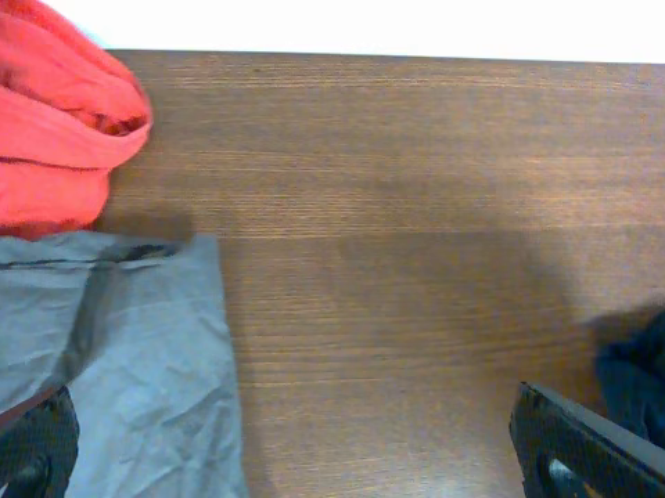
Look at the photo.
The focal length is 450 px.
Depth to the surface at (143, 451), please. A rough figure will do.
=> 26 centimetres
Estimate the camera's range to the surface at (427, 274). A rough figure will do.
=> 35 centimetres
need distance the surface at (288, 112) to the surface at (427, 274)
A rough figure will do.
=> 16 centimetres
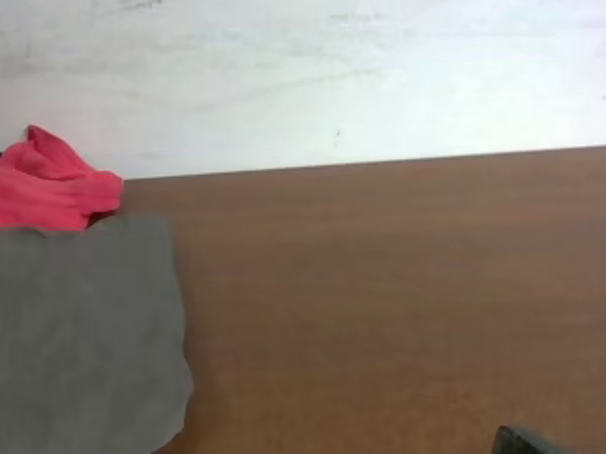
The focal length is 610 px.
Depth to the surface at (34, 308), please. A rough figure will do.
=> 35 centimetres
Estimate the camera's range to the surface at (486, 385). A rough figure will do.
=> 36 centimetres
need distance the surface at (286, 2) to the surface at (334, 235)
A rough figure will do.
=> 22 centimetres
